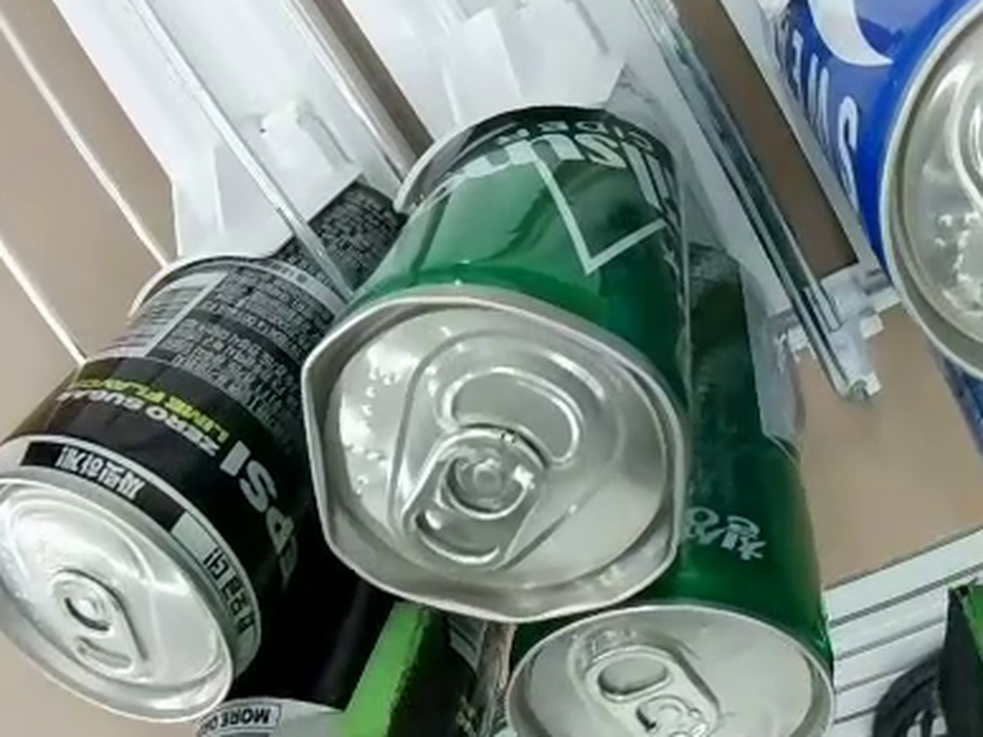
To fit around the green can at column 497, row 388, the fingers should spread 5 centimeters.
